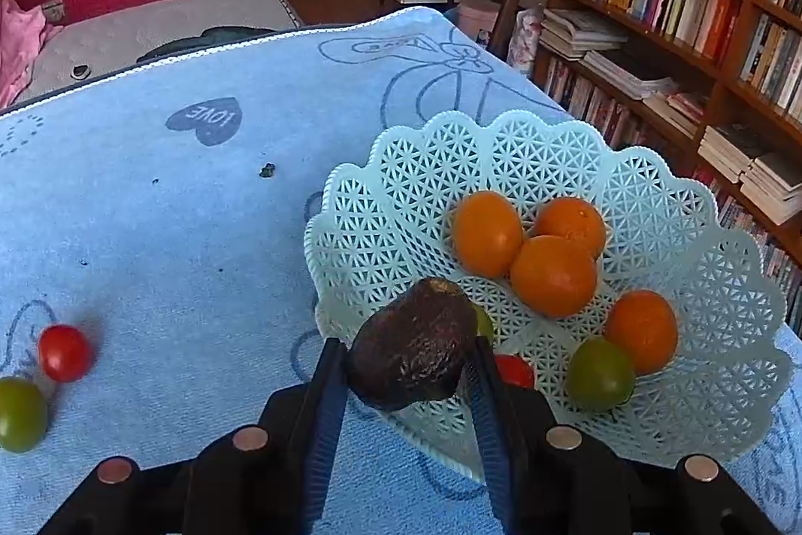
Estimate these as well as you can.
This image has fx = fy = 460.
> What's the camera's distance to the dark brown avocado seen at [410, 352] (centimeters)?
10.3 centimeters
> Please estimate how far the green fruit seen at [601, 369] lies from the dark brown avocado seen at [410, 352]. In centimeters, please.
10.3 centimeters
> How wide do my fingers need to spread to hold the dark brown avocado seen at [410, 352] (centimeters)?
2.5 centimeters
